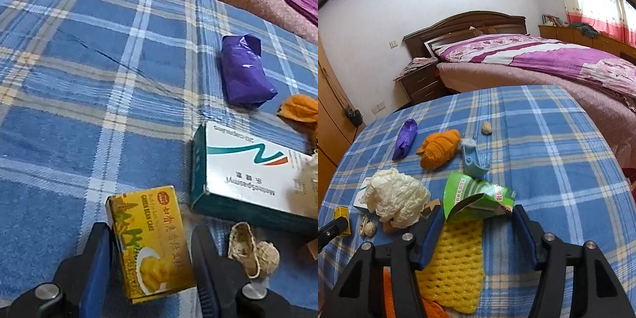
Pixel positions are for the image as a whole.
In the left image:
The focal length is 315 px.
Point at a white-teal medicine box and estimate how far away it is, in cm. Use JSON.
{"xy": [241, 180], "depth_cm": 15.4}
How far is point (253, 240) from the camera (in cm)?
14.6
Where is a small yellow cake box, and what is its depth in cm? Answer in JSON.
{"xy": [151, 241], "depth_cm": 11.3}
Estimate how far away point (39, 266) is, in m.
0.12
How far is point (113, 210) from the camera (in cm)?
11.6
